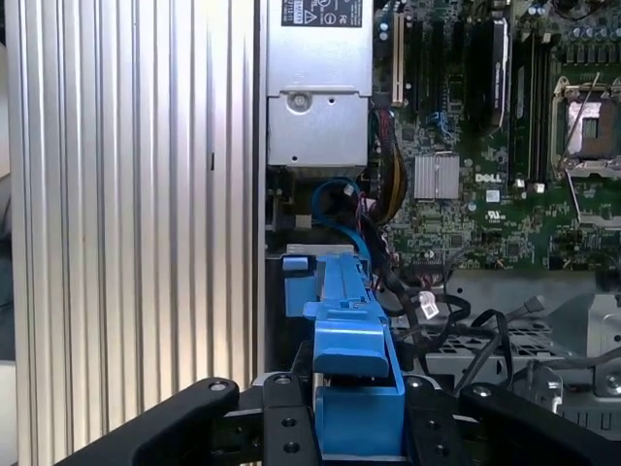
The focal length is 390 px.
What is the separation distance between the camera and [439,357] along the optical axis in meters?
0.313

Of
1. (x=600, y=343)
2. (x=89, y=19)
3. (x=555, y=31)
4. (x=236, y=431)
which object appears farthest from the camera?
(x=89, y=19)

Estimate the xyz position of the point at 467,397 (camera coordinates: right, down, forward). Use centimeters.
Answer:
(4.4, 4.5, 10.7)

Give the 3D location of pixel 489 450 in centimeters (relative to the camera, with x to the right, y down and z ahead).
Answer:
(4.8, 5.8, 10.3)

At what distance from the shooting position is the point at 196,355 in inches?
16.46

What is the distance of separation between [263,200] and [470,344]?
0.765 ft

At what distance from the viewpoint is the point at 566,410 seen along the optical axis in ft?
1.023

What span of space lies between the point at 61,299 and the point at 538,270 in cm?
50.6

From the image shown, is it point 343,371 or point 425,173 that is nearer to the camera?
point 343,371

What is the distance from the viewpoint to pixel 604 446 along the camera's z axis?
0.270 ft

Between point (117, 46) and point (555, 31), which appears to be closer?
point (555, 31)

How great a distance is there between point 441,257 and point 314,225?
0.150 metres

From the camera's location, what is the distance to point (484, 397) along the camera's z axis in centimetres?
10.5

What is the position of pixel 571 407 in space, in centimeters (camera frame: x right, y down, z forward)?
(21.3, 13.9, 31.1)

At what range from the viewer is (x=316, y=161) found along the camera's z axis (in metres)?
0.241

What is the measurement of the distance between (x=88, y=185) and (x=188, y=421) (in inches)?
15.35

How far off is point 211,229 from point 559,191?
14.17 inches

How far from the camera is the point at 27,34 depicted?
399 mm

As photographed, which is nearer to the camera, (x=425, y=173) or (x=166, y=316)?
(x=425, y=173)

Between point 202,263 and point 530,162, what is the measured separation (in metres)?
0.341

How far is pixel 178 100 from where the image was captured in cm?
40.3

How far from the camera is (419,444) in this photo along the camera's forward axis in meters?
0.083

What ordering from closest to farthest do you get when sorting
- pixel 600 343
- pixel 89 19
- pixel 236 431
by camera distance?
1. pixel 236 431
2. pixel 600 343
3. pixel 89 19
